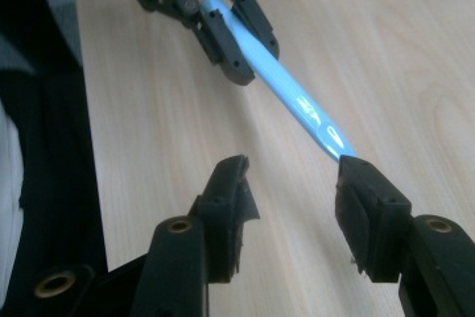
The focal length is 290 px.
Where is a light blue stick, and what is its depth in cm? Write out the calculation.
Position in the image: (292, 95)
Opposite edges: (269, 86), (286, 71)
Apparent size = sqrt((286 - 269)^2 + (86 - 71)^2) = 23 px
Physical size: about 1.1 cm
Depth = focal length * physical size / apparent size = 290 * 1.1 / 23 = 13.9 cm
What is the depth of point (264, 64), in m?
0.14
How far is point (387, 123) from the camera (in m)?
0.21
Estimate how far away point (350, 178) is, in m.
0.09
